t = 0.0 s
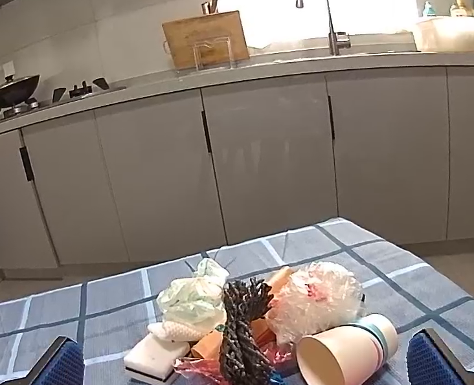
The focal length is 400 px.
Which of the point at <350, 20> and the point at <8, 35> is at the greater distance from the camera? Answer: point at <8, 35>
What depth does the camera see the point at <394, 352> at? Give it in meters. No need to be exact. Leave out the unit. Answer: 0.4
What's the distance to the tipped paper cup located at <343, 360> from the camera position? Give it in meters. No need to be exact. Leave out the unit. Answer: 0.3
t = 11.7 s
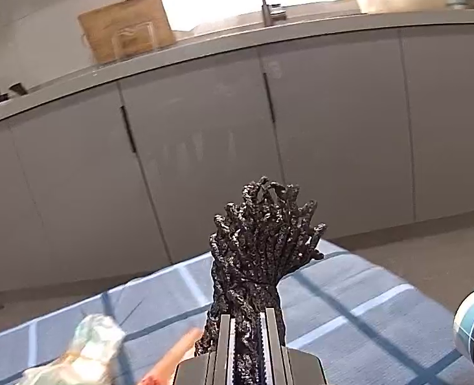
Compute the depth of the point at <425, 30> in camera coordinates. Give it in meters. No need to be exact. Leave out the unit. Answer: 1.0
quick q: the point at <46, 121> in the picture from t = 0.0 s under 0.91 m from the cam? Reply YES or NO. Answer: NO
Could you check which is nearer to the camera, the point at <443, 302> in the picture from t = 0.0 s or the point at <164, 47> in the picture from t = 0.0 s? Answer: point at <443, 302> in the picture from t = 0.0 s
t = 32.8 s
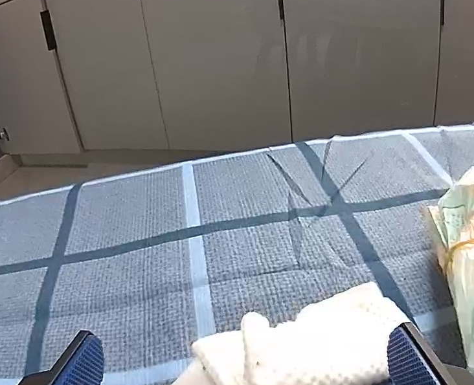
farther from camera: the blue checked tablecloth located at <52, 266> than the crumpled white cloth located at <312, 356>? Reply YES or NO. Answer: YES
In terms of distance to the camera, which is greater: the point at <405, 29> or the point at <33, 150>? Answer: point at <33, 150>
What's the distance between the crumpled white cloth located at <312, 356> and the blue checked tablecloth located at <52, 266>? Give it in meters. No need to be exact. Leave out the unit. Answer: 0.2
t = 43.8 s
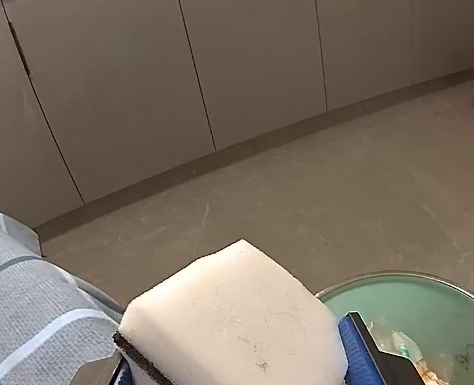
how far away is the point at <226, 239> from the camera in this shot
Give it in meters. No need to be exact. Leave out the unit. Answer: 1.0
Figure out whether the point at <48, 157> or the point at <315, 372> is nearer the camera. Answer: point at <315, 372>
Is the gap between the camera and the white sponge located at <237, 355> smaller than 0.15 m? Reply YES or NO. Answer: YES
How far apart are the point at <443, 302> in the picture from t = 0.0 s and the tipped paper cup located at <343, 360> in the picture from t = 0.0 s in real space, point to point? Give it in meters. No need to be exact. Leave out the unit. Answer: 0.2
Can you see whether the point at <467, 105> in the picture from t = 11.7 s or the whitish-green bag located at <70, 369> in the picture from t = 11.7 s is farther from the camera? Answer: point at <467, 105> in the picture from t = 11.7 s
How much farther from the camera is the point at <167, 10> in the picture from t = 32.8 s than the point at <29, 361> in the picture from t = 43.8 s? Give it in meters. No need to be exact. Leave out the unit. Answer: 0.9
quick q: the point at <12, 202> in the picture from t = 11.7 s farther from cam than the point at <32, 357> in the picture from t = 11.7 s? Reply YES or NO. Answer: YES
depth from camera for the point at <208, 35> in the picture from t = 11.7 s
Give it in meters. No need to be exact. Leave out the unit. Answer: 1.6
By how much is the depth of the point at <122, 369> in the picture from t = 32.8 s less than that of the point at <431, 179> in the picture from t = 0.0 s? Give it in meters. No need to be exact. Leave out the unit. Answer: 1.1
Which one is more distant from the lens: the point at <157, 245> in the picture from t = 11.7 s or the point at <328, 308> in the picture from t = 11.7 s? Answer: point at <157, 245> in the picture from t = 11.7 s
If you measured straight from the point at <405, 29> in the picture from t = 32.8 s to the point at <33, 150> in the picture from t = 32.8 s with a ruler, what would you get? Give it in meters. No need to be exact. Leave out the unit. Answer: 1.5
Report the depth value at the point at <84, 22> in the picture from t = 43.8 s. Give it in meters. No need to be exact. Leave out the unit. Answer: 0.9
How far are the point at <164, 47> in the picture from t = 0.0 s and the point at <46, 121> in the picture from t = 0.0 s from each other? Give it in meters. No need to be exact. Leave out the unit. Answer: 0.7
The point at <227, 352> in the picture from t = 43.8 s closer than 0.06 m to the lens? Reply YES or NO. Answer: NO
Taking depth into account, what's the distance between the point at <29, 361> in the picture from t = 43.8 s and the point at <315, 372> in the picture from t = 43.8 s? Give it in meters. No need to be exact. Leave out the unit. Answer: 0.2
